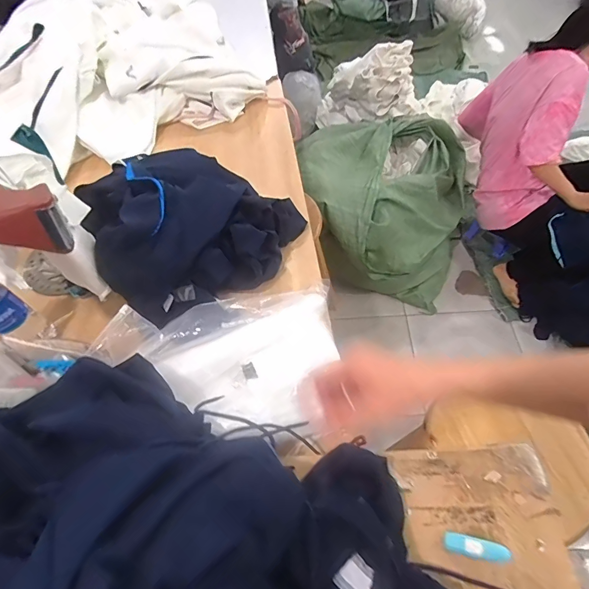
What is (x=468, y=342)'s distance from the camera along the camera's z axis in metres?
1.35

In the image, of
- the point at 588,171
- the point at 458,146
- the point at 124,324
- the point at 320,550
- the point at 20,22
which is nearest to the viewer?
the point at 320,550

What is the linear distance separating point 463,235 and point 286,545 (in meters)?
1.57

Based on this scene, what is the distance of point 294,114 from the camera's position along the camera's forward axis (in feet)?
3.44

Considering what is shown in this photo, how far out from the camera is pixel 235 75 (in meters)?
0.99

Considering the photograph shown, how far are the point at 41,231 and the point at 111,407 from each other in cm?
19.4

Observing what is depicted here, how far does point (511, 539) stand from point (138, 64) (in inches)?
45.88

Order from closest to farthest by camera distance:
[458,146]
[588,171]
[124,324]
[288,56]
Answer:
[124,324] → [588,171] → [458,146] → [288,56]

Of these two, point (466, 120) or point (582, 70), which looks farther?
point (466, 120)

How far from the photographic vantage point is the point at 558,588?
0.37 meters

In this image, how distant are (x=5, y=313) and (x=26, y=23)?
29.98 inches

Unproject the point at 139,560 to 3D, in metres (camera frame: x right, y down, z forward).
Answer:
(-0.111, 0.192, 0.270)

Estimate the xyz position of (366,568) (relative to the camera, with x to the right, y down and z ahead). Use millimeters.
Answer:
(64, 242, 321)

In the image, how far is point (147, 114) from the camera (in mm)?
975

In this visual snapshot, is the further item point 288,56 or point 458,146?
point 288,56

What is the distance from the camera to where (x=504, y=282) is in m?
1.41

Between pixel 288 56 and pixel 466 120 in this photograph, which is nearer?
pixel 466 120

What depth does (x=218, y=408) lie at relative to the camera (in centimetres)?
49.9

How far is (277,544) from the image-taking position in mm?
332

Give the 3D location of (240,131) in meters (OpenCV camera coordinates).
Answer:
(-0.135, -0.412, 0.959)

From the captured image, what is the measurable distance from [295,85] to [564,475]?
205.7 cm

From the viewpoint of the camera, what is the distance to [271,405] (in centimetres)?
51.1

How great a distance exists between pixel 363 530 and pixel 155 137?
975mm
